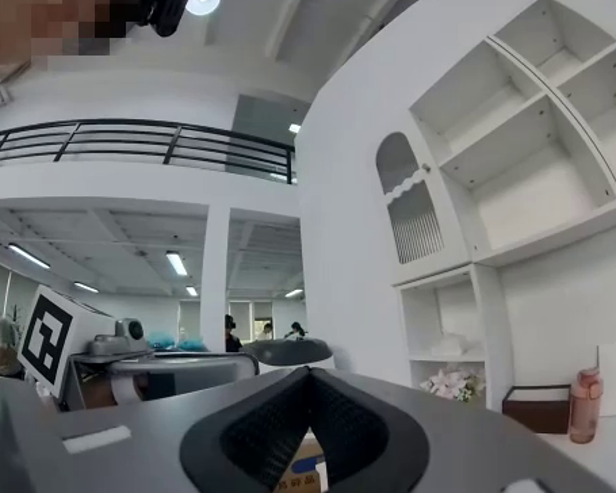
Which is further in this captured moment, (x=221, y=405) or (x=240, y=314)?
(x=240, y=314)

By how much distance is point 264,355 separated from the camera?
102.6 cm

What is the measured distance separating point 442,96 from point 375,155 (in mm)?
363

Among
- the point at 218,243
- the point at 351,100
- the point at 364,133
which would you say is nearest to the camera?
the point at 364,133

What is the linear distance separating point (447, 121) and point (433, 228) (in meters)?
0.550

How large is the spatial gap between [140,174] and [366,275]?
232.1 cm

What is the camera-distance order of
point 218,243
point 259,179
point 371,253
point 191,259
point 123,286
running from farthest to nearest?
point 123,286 > point 191,259 > point 259,179 > point 218,243 > point 371,253

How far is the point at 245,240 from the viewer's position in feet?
9.400

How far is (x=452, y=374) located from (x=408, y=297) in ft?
0.982

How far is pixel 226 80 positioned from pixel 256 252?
3034 mm

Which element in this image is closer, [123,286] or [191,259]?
[191,259]

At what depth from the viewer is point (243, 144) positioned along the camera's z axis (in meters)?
2.680

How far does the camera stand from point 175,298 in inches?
176.49

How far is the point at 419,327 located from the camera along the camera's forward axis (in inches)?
25.81

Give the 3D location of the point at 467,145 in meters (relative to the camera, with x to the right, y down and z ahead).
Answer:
(0.466, -0.306, 0.483)

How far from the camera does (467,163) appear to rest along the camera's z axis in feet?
1.773

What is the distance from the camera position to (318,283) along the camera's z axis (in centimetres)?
175.4

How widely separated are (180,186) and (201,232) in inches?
39.50

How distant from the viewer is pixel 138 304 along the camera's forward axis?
13.325 ft

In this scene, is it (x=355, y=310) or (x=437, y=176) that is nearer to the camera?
(x=437, y=176)

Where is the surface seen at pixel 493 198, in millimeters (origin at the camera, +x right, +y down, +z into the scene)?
(669, -187, 584)

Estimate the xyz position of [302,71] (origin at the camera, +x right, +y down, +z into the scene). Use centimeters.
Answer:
(-11.8, -337.6, 331.4)

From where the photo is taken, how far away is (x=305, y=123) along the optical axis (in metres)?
2.506
